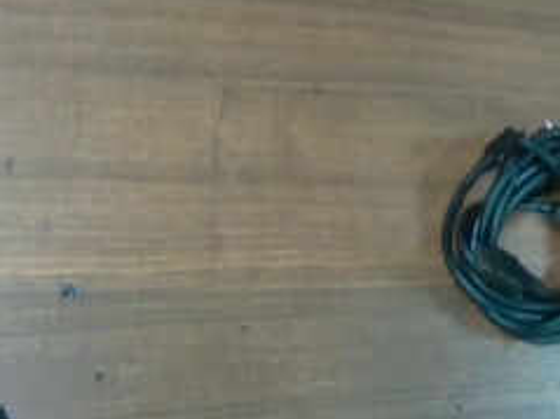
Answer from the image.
**Question:** From the camera, how far is the point at (x=373, y=167), in cm?
**Answer:** 39.8 centimeters

**Question:** Q: distance between the point at (x=359, y=36) and the point at (x=373, y=167), in cm?
**Answer:** 7.4 centimeters

**Question:** depth of the point at (x=415, y=244)
(in cm)
**Answer:** 39.5 centimeters

**Question:** Camera distance of the point at (x=509, y=221), in cm?
**Answer:** 41.3 centimeters

